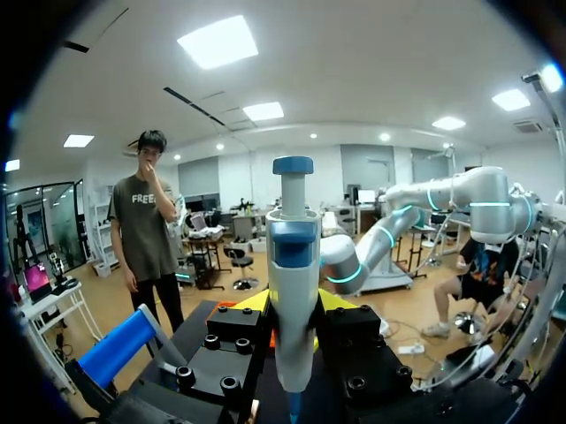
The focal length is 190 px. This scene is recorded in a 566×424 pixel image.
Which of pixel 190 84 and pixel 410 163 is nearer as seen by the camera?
pixel 190 84

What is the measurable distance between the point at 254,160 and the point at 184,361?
5381 mm

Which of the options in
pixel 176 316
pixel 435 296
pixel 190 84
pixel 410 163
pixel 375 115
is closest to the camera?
pixel 176 316

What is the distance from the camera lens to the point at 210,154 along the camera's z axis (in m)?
4.97

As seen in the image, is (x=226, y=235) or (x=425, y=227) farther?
(x=226, y=235)

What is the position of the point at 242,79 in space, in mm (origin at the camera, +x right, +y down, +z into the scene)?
(-577, -1661, 1698)

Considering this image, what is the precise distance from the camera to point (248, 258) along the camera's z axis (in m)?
2.44

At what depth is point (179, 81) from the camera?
136.5 centimetres

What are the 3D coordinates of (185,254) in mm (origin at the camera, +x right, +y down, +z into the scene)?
(-1774, 570, 2737)

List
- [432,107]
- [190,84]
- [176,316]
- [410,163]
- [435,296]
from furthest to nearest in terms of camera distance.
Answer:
[410,163], [432,107], [190,84], [435,296], [176,316]

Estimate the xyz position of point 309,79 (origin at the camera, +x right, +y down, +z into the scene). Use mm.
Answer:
(221, -1730, 1805)

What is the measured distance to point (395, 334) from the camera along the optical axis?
1.26 m

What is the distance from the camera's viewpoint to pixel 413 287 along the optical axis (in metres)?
1.95

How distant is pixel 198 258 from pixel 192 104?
2317mm

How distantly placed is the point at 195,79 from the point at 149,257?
190.1 centimetres

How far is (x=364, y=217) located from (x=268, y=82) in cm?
425.4

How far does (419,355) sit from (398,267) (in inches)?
67.74

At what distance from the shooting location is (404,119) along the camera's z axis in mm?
2838

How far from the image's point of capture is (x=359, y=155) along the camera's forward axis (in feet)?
16.52

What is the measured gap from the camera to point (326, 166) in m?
5.14

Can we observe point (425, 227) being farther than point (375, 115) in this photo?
No

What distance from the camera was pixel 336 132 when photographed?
382.9 centimetres

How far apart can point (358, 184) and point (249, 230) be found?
3.35 m
